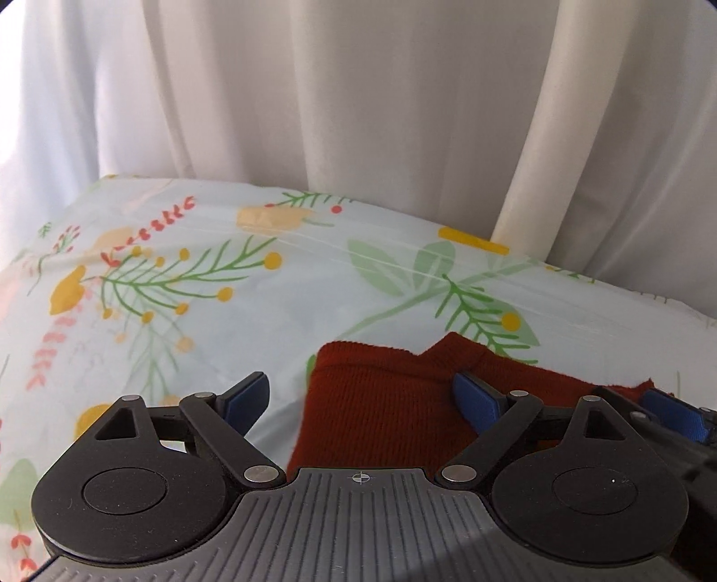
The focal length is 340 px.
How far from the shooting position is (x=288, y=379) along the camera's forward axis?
0.600 ft

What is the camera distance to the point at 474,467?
0.063m

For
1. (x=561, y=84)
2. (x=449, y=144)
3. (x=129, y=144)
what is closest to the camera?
(x=561, y=84)

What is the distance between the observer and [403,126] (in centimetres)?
25.1

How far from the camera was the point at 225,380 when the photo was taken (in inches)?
7.18

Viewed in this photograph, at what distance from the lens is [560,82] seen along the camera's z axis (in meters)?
0.156

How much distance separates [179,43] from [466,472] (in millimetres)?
407

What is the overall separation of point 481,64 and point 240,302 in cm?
24.6

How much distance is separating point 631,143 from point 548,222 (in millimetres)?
108

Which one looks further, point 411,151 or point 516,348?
point 411,151

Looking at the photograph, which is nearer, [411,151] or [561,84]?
[561,84]

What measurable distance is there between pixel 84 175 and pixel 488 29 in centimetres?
60.6

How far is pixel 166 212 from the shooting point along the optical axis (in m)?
0.300

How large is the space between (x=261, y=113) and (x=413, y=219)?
0.188m

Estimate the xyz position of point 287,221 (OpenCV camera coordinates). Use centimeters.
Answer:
(-6.1, -6.2, 27.2)

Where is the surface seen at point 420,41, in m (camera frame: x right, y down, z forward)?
(0.044, -0.187, 0.193)

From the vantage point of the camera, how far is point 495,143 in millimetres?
237

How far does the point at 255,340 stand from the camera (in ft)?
0.660

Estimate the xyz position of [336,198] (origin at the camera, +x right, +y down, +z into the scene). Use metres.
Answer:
(-0.022, -0.090, 0.305)

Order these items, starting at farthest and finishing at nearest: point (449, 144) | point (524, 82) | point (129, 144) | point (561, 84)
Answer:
1. point (129, 144)
2. point (449, 144)
3. point (524, 82)
4. point (561, 84)

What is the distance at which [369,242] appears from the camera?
0.249 meters

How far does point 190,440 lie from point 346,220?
0.219 meters

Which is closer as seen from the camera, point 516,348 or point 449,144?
point 516,348
